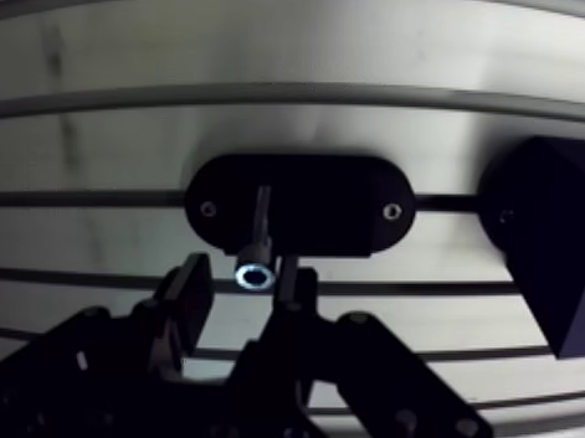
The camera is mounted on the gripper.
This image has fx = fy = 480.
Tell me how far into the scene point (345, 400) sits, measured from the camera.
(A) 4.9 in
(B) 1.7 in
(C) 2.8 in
(A) 4.9 in

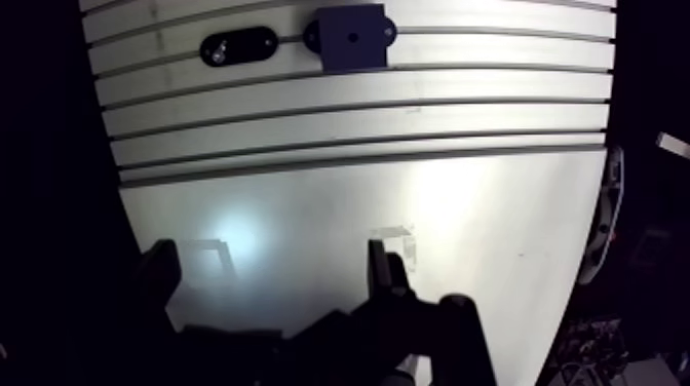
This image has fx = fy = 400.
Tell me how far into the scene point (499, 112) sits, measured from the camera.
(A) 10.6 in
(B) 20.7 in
(B) 20.7 in

